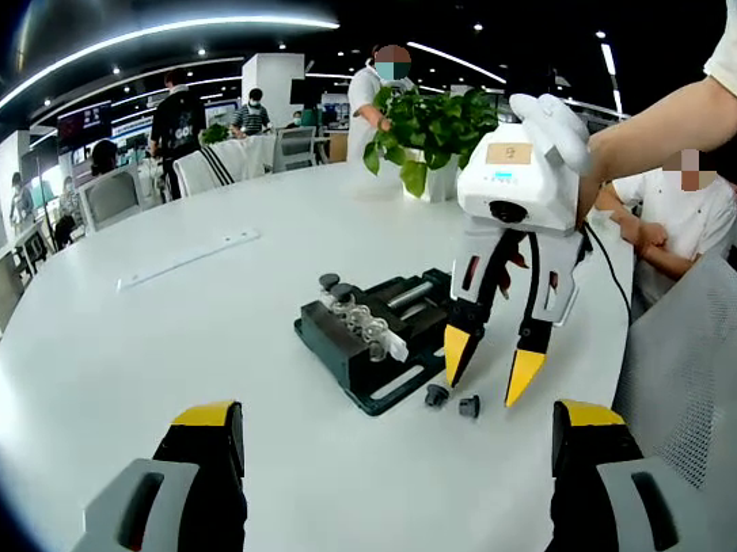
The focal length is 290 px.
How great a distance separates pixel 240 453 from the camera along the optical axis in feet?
0.28

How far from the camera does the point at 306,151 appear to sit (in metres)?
3.06

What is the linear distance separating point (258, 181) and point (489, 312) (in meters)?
1.05

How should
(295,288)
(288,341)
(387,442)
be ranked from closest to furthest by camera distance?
1. (387,442)
2. (288,341)
3. (295,288)

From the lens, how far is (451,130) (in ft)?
1.90

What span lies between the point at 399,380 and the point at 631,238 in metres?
0.77

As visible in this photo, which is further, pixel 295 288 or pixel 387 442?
pixel 295 288

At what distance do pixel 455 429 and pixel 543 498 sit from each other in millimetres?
91

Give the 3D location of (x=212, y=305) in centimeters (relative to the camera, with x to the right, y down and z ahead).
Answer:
(-20.1, 3.7, 32.9)

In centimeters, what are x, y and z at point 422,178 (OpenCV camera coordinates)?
(12.6, -23.3, 64.6)

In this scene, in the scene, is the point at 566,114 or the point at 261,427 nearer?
the point at 566,114

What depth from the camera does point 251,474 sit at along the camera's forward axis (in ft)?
0.51

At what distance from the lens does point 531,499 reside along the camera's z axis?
0.13 meters

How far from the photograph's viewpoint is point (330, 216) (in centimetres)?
60.4

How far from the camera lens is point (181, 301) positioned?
1.105 ft

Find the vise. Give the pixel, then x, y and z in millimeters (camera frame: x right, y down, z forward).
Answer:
(356, 366), at (-10, 69, 210)

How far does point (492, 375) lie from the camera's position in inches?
9.14

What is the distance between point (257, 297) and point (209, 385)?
0.14 meters
